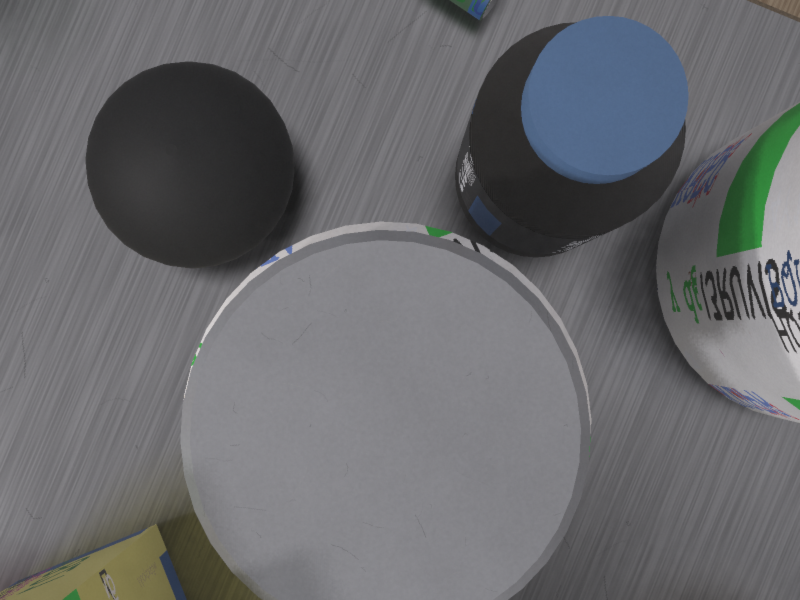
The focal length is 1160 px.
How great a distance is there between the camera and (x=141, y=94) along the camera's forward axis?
284 millimetres

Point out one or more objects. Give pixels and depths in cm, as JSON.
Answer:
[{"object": "ball", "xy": [189, 164], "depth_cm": 27.8}, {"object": "bottle", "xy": [572, 135], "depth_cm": 21.7}]

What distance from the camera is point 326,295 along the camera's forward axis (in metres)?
0.20

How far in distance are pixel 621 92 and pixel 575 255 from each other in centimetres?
11.7

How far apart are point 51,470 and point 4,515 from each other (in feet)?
0.06

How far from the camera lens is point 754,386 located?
0.909ft

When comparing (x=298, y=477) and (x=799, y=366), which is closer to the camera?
(x=298, y=477)

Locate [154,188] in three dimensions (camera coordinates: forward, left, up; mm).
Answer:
(279, 59, 27)

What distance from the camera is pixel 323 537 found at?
200mm

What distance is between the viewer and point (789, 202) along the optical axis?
0.22 metres

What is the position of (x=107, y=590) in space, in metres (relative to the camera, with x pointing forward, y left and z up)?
(0.266, 0.067, -0.067)

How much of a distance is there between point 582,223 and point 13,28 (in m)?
0.18

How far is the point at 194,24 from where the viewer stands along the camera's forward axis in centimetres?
33.3

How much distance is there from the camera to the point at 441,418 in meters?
0.20

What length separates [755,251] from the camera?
0.769 ft

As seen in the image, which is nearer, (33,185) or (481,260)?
(481,260)

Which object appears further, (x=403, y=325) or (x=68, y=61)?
(x=68, y=61)
